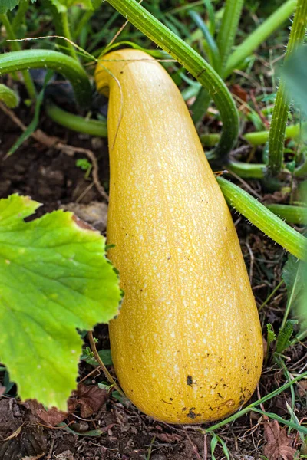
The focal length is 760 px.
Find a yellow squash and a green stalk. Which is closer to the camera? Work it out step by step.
Yellow squash: pixel (172, 254), depth ≈ 57.6 cm
Green stalk: pixel (76, 122), depth ≈ 75.9 cm
Depths: 57.6 < 75.9
Closer: yellow squash
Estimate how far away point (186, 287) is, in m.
0.571
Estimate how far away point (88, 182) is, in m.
0.756
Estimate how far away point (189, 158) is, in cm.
61.2
